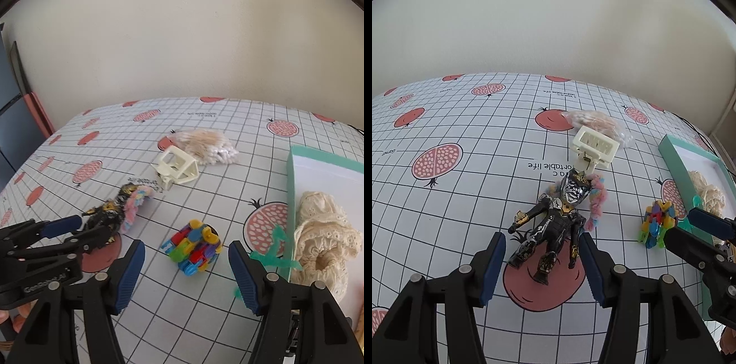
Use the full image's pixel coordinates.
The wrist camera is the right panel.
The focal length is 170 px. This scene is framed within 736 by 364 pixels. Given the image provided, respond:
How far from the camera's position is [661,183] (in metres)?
0.211

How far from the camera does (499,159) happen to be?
0.622 ft

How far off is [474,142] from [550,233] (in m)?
0.158

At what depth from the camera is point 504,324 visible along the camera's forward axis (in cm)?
9.3

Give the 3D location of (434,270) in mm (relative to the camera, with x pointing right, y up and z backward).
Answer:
(-100, -74, -106)

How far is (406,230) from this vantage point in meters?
0.119

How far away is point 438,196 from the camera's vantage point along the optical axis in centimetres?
14.8

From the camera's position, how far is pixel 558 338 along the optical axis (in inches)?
3.61

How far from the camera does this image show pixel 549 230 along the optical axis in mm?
121

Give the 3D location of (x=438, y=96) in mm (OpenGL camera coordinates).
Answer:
(-249, 194, -281)

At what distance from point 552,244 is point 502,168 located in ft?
0.341

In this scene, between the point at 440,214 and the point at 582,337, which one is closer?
the point at 582,337

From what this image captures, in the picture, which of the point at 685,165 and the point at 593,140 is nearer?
the point at 593,140

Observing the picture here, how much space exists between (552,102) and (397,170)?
27.6 cm

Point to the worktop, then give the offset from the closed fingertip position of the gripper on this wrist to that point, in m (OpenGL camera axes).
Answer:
(457,196), offset (-0.086, 0.030, -0.025)

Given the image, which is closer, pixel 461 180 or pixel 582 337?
pixel 582 337

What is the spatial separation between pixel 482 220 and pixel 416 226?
7.2 centimetres

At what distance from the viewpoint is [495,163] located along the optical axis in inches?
7.31
